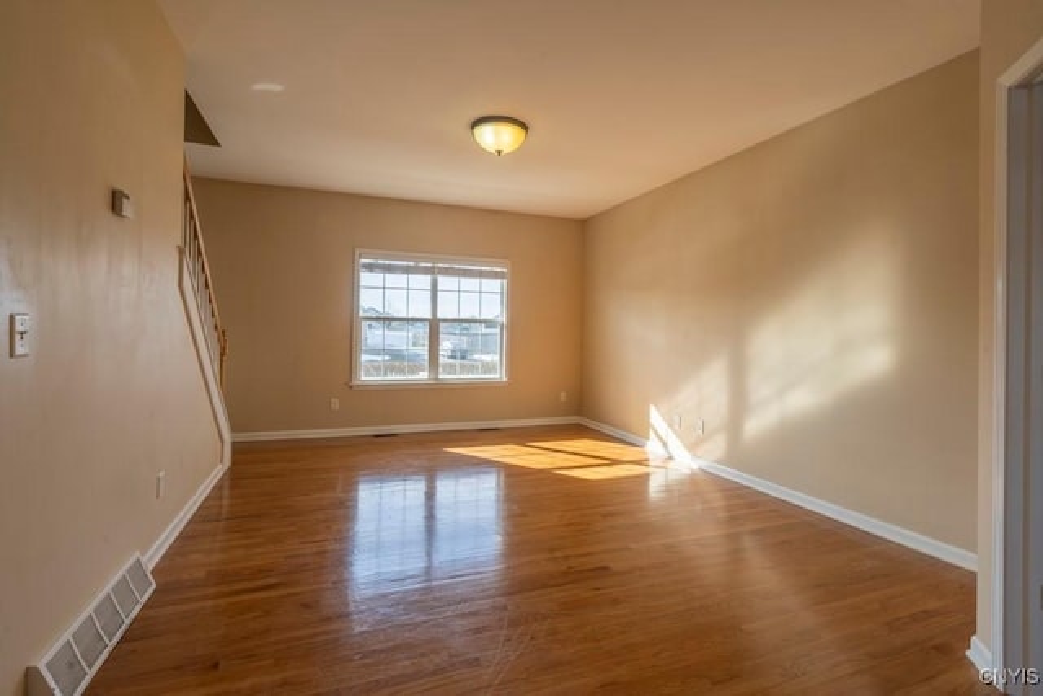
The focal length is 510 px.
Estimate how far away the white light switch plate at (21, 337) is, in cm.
145.6
